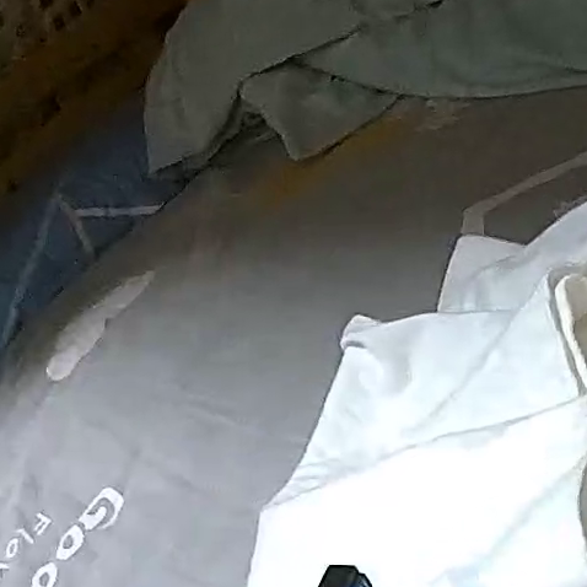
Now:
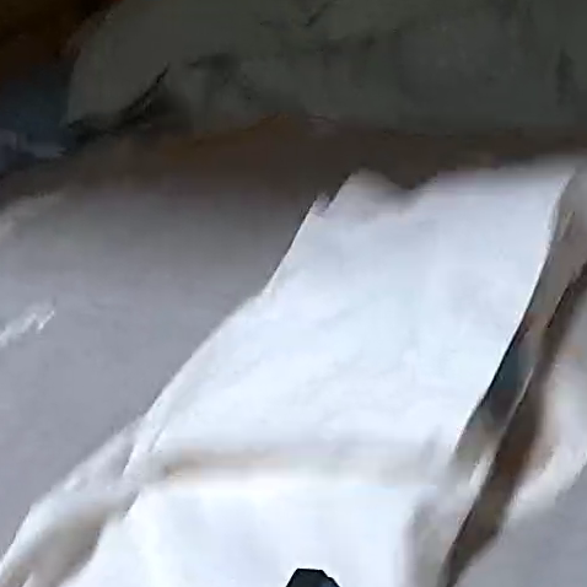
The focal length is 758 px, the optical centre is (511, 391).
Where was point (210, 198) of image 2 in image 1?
[304, 260]
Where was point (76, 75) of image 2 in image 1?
[149, 116]
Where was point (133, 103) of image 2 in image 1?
[221, 129]
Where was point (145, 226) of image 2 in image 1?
[227, 324]
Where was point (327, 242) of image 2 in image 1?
[427, 372]
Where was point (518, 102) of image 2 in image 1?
out of view
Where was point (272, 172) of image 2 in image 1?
[377, 201]
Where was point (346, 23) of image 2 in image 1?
out of view
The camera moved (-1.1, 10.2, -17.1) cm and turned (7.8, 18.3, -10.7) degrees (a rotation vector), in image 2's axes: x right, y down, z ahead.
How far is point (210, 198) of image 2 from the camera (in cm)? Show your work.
In image 1: (304, 260)
Lens distortion: too large to triangulate
Depth ≈ 59.4 cm
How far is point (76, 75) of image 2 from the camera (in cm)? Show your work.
In image 1: (149, 116)
Lens distortion: too large to triangulate
Depth ≈ 82.8 cm
